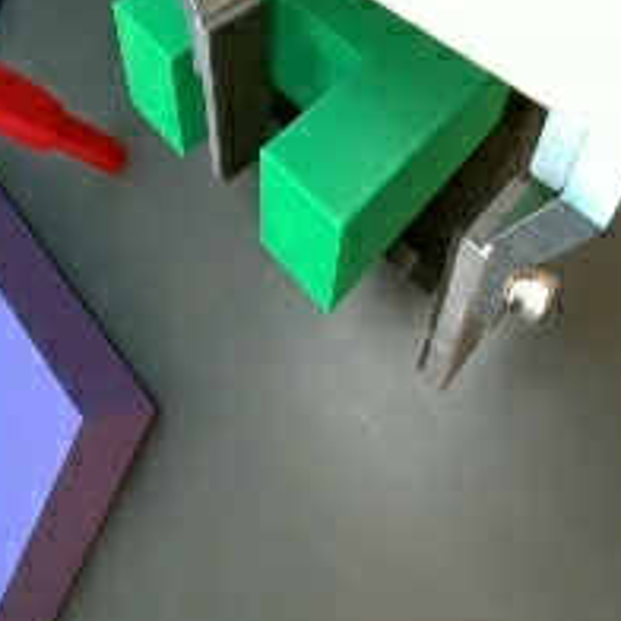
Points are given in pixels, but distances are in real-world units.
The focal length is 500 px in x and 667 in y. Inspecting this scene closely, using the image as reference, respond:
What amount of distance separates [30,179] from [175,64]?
20.3cm

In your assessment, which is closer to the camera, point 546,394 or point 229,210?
point 546,394

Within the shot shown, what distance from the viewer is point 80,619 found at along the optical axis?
0.904 feet

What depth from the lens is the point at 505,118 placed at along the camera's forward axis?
0.198 meters

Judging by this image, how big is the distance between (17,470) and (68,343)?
0.050 m

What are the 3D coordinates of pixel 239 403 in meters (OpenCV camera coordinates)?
(-0.035, 0.035, 0.244)

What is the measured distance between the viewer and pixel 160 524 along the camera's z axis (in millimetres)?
258

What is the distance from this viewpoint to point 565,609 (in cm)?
18.6

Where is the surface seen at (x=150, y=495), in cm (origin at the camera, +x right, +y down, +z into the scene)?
(-8.6, 7.5, 26.2)

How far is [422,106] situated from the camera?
0.500 ft

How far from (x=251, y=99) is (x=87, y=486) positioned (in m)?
0.166

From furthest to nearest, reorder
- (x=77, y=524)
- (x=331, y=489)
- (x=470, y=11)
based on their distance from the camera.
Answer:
(x=77, y=524) → (x=331, y=489) → (x=470, y=11)

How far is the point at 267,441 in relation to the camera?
237 mm

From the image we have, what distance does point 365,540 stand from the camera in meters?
0.217

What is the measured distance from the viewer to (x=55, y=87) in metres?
0.304

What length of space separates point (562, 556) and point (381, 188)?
5.23 inches

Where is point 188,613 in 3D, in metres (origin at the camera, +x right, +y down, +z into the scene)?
(-0.063, 0.117, 0.249)

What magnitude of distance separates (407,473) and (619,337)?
0.090 m

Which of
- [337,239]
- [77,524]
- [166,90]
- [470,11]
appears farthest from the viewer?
[77,524]

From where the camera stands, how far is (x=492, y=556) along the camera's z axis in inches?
7.75

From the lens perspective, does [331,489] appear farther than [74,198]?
No

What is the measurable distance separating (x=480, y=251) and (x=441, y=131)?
55 mm

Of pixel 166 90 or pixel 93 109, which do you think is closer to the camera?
pixel 166 90
